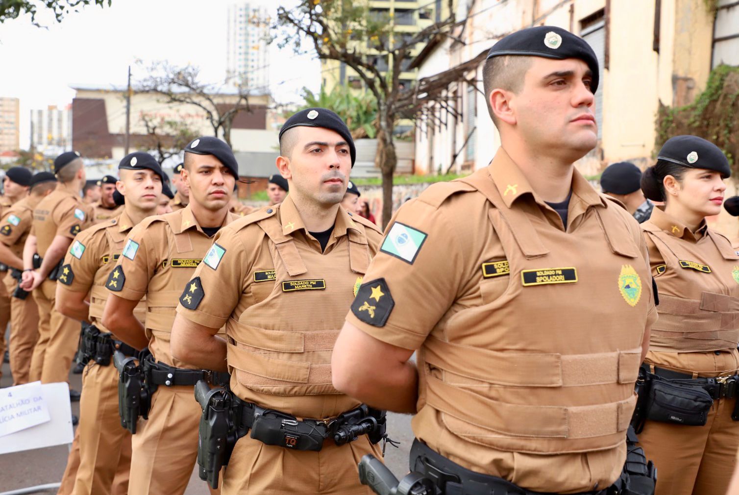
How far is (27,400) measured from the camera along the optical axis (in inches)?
177

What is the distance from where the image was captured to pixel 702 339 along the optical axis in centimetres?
364

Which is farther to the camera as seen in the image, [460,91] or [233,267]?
[460,91]

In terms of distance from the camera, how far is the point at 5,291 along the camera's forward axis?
27.3ft

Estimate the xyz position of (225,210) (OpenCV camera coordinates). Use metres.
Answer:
(-0.86, -0.22, 4.11)

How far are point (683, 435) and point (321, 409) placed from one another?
2.03m

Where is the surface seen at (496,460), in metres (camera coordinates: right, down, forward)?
(0.34, 0.58, 1.86)

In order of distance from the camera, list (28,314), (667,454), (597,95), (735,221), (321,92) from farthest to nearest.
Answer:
(321,92) > (597,95) > (735,221) > (28,314) > (667,454)

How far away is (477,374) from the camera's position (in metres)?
1.88

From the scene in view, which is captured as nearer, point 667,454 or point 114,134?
point 667,454

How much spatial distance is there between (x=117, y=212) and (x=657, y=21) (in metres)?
8.60

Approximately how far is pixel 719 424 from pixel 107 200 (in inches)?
303

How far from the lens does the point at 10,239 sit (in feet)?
26.5

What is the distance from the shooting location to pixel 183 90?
33.8 meters

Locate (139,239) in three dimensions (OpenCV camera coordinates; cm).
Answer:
(-131, -5, 391)

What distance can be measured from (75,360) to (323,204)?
21.6 feet

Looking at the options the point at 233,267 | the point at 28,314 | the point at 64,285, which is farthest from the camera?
the point at 28,314

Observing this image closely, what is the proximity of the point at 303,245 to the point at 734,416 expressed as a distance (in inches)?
98.6

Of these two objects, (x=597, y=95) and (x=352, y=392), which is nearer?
(x=352, y=392)

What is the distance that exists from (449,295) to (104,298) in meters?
3.44

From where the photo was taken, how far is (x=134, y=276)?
3.88 m

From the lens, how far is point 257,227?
312cm

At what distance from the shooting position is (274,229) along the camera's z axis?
3.11 m
